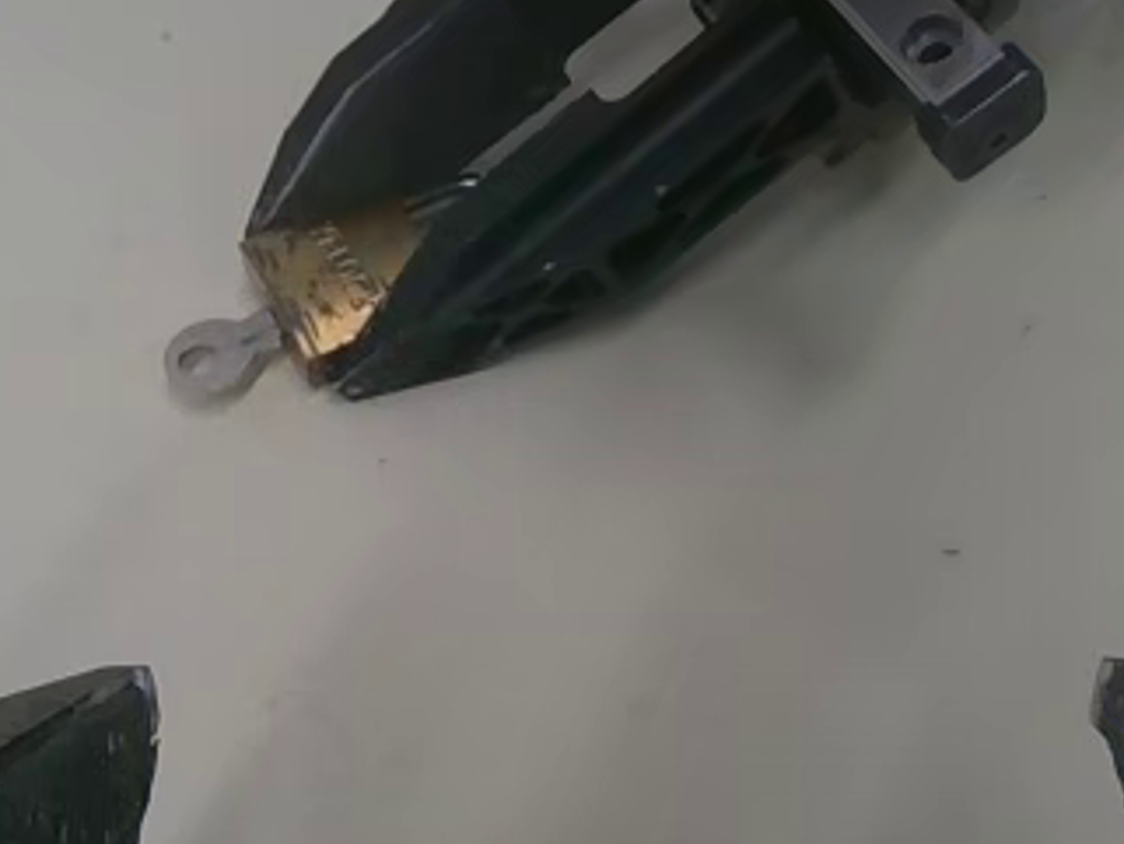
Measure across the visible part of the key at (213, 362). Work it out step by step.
Physical size: about 1.7 cm
Endpoints: (167, 369), (282, 354)
Size in the image = sqrt((282 - 167)^2 + (369 - 354)^2) = 116 px
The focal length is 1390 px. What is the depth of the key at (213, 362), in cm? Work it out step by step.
Distance from the camera = focal length * physical size / size in the image = 1390 * 1.7 / 116 = 20.4 cm
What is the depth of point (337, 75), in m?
0.189
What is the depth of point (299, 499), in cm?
18.6
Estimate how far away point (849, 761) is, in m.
0.159
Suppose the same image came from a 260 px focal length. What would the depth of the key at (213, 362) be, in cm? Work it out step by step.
Distance from the camera = focal length * physical size / size in the image = 260 * 1.7 / 116 = 3.8 cm
